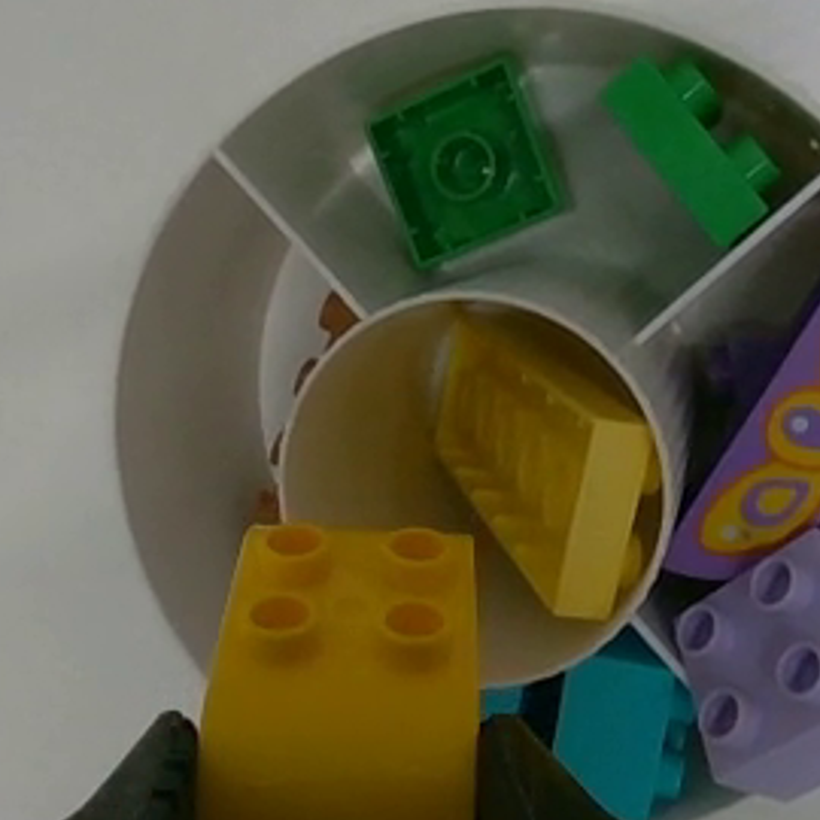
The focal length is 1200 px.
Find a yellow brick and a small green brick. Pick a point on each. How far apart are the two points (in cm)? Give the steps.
Yellow brick: at (335, 727), depth: about 13.9 cm
Small green brick: at (660, 104), depth: about 17.9 cm
Offset in the image plane: about 10.0 cm
Depth offset = 17.9 - 13.9 = 4.0 cm
Total distance = sqrt(offset in the image plane^2 + depth offset^2) = sqrt(10.0^2 + 4.0^2) = 10.8 cm
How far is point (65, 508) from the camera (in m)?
0.34
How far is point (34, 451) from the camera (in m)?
0.34
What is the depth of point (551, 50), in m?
0.21
